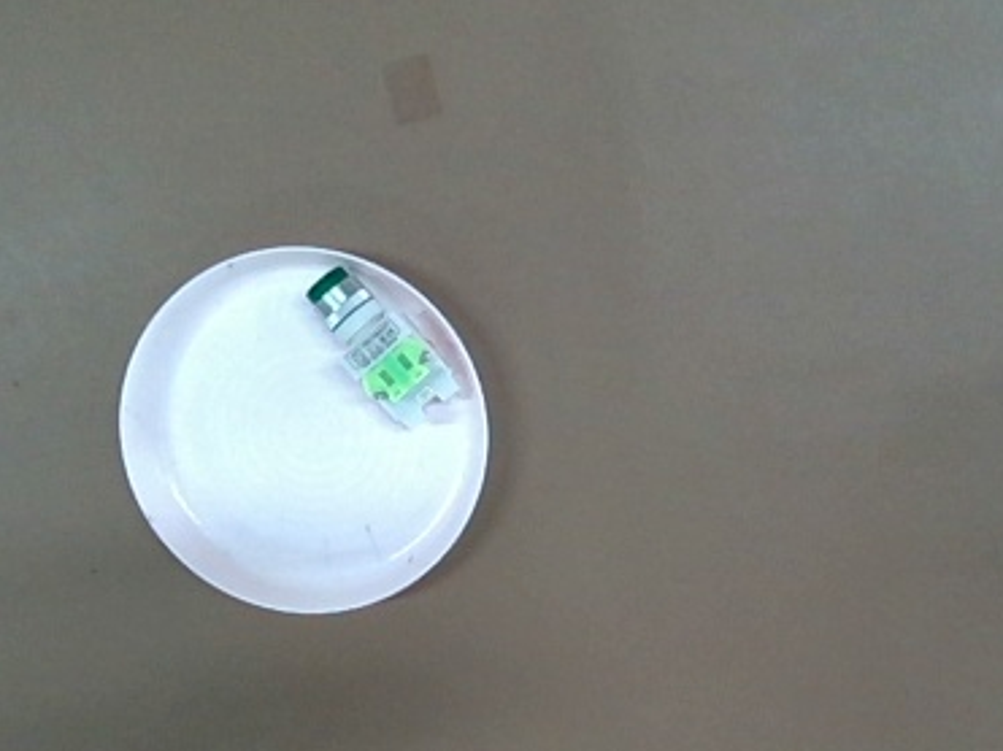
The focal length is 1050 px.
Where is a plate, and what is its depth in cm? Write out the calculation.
Position in the image: (274, 479)
Endpoints: (172, 297), (436, 561)
Apparent span = √((436 − 172)² + (561 − 297)²) = 373 px
Physical span ≈ 18.6 cm
Distance = focal length × physical span / apparent span = 1050 × 18.6 / 373 = 52.4 cm
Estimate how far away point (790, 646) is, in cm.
55.5
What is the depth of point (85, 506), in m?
0.55
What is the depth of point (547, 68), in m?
0.51
